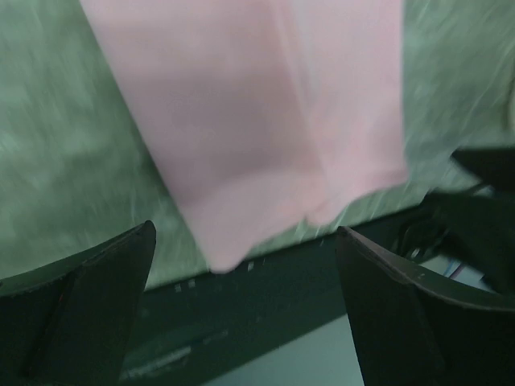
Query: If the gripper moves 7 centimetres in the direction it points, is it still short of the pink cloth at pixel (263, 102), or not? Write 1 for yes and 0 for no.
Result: 1
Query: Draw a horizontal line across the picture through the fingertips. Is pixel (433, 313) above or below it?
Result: below
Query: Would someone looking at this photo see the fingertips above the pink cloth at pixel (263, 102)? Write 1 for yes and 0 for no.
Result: 0
